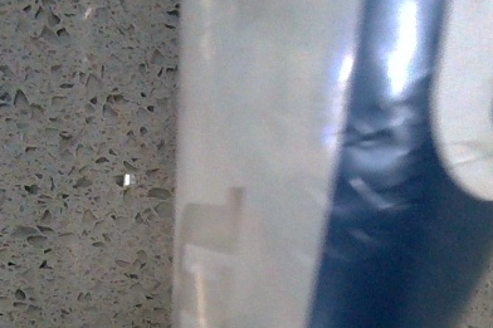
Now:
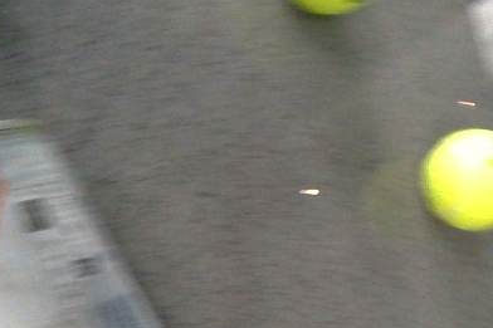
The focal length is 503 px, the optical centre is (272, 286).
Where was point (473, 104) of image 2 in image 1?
out of view
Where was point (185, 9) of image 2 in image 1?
out of view
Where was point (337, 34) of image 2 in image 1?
out of view
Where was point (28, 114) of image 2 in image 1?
out of view
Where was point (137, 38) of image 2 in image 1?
out of view
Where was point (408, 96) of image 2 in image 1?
out of view
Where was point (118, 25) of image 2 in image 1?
out of view
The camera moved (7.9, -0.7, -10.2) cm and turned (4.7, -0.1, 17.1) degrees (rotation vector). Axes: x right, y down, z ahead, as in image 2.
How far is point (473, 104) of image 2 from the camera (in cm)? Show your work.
In image 1: out of view, so can't triangulate
Estimated depth: about 40.2 cm
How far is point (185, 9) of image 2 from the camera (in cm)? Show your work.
In image 1: out of view, so can't triangulate
Estimated depth: about 27.8 cm
